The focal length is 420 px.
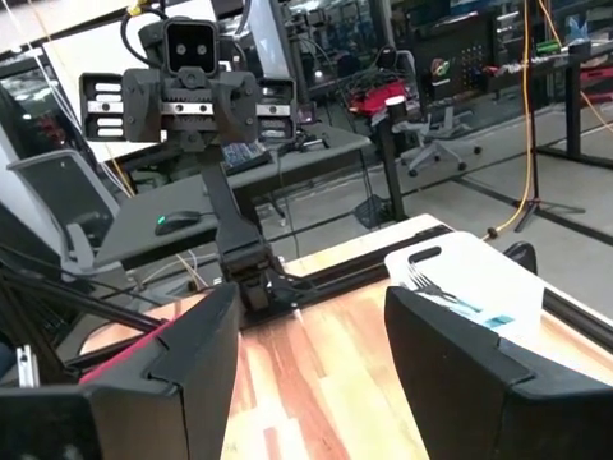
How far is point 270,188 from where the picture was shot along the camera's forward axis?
3.521 ft

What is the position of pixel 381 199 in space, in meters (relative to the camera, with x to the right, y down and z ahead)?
(0.545, -0.222, 3.086)

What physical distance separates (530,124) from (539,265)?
2.903ft

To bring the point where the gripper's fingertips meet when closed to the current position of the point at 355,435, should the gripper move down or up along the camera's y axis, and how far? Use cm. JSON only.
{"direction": "down", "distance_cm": 21.5}

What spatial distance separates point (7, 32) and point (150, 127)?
11.290 ft

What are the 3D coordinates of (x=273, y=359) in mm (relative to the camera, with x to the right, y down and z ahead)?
(-50, 196, 622)

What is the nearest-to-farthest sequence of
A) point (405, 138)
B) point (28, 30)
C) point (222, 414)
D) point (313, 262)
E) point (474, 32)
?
point (222, 414) → point (313, 262) → point (474, 32) → point (28, 30) → point (405, 138)

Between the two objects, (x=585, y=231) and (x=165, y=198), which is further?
(x=585, y=231)

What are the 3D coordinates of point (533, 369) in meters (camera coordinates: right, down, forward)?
(0.035, 0.022, 0.066)

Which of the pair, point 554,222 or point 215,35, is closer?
point 215,35

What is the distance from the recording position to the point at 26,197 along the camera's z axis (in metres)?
2.85

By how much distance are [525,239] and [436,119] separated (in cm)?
164.9

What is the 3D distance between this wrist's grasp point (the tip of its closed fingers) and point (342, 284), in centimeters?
64.3

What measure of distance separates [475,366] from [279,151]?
113.3 centimetres

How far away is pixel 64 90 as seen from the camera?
8.936ft

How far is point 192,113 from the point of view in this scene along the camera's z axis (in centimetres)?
35.7

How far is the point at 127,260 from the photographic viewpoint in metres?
1.04

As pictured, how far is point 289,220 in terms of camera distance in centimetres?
343.2

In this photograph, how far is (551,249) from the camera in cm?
219.6

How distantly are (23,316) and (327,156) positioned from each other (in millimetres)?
759

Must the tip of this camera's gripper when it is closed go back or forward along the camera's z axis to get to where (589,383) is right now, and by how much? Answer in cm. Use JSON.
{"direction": "back", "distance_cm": 4.7}

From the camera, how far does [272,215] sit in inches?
144.45

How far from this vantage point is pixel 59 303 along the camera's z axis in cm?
60.6

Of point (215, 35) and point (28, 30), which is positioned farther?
point (28, 30)

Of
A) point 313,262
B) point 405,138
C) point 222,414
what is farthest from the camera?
point 405,138

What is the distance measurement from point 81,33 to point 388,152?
227.7cm

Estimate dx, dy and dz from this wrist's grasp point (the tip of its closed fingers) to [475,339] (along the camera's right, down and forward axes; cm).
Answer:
(2.6, 0.1, -3.3)
